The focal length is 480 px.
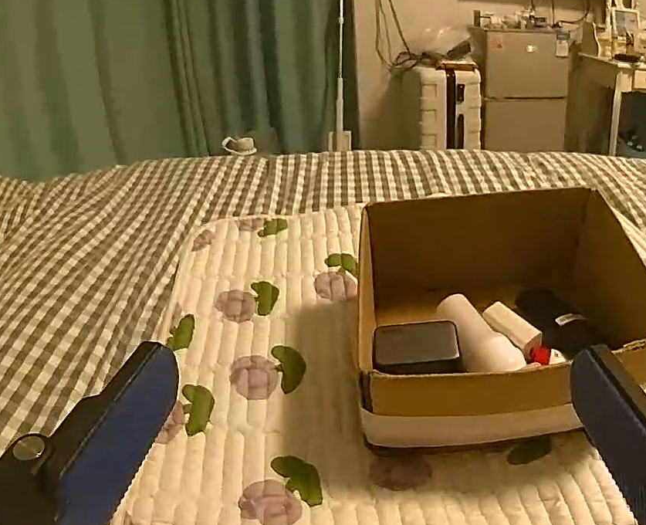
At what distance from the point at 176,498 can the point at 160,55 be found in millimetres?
2195

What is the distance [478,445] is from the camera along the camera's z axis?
33.0 centimetres

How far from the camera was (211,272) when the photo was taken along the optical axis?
0.50 m

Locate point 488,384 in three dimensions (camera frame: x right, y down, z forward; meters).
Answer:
(0.097, 0.075, 0.268)

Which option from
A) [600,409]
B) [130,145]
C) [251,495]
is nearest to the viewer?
[600,409]

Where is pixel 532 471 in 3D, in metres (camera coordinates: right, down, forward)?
(0.151, 0.160, 0.306)

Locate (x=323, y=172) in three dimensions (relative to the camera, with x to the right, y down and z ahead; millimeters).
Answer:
(-1, -129, 680)

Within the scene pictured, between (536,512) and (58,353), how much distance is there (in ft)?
1.25

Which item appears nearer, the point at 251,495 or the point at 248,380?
the point at 251,495

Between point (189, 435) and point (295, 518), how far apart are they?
0.10m

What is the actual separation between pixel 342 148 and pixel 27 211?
69.21 inches

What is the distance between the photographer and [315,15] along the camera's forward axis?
2084mm

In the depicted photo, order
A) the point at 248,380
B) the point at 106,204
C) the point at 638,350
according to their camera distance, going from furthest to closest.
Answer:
1. the point at 106,204
2. the point at 248,380
3. the point at 638,350

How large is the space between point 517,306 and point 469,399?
0.577 feet

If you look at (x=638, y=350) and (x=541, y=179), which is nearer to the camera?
(x=638, y=350)

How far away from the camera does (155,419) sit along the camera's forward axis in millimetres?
103

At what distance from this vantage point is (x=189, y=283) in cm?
48.4

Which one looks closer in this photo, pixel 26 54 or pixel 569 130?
pixel 26 54

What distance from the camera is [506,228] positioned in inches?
16.47

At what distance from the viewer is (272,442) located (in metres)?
0.33

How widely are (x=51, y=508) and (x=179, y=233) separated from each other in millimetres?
498

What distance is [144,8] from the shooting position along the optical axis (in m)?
1.80

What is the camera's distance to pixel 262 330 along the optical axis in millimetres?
435
